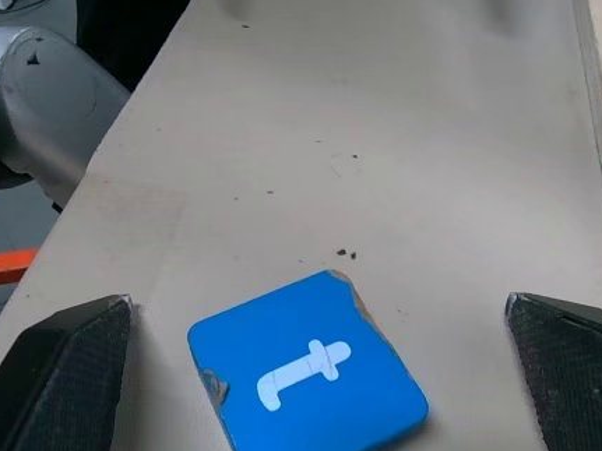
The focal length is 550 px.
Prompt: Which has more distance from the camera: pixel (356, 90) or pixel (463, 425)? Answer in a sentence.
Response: Between pixel (356, 90) and pixel (463, 425), the one that lies farther from the camera is pixel (356, 90).

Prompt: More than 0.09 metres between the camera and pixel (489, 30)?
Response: yes

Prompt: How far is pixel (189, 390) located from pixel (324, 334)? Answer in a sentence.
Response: Taking depth into account, pixel (189, 390) and pixel (324, 334) are 0.027 metres apart.

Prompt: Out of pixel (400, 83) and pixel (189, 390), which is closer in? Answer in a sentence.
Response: Of pixel (189, 390) and pixel (400, 83), the one nearer the lens is pixel (189, 390).

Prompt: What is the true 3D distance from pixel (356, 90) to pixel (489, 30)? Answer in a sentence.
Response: Measured in 3D, the distance from pixel (356, 90) to pixel (489, 30) is 0.049 metres.

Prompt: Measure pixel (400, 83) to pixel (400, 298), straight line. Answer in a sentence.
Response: distance from pixel (400, 83) to pixel (400, 298) is roughly 0.066 metres

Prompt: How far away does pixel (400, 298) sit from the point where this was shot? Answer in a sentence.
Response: Along the camera's viewing axis, pixel (400, 298) is 0.111 metres out.

